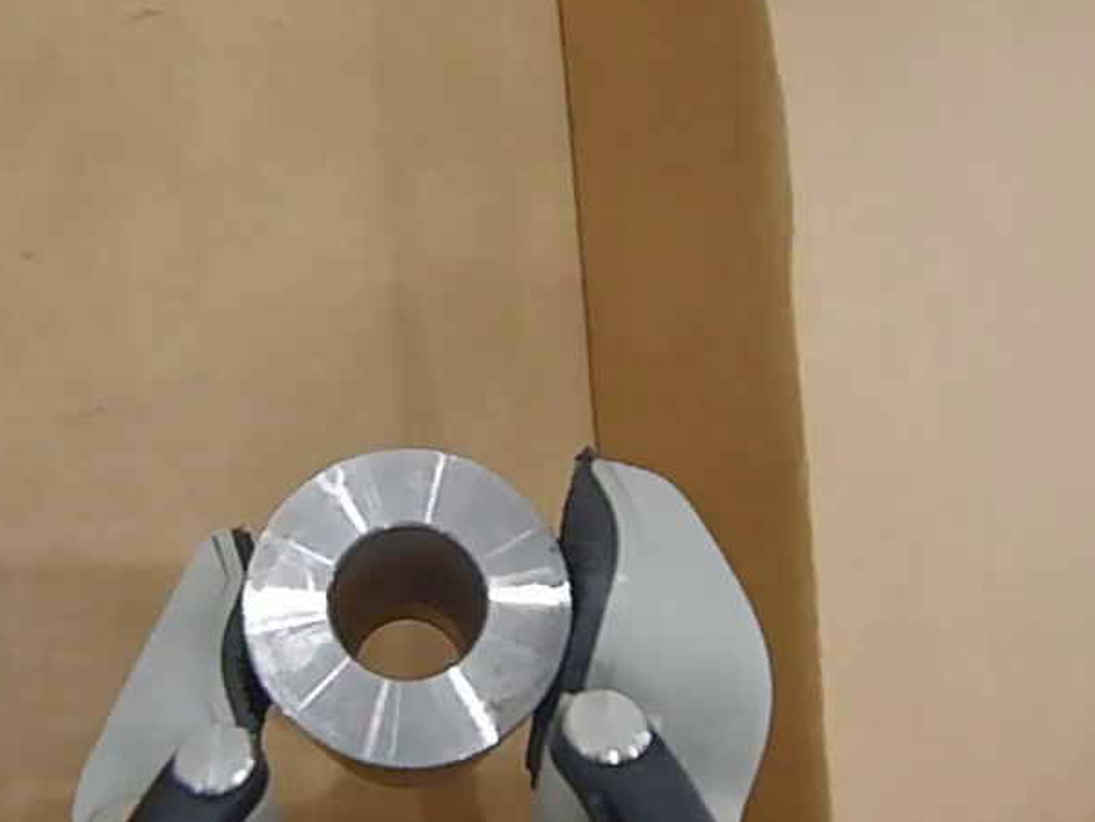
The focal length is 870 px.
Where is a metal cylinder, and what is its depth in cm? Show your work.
Location: (443, 527)
Edges: (292, 494), (520, 722)
Size in pixels = √((520 - 292)² + (722 - 494)²) = 322 px
True size ≈ 3.9 cm
Depth = focal length × true size / size in pixels = 870 × 3.9 / 322 = 10.5 cm
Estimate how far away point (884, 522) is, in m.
0.147
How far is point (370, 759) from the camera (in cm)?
10.1
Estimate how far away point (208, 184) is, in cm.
18.4
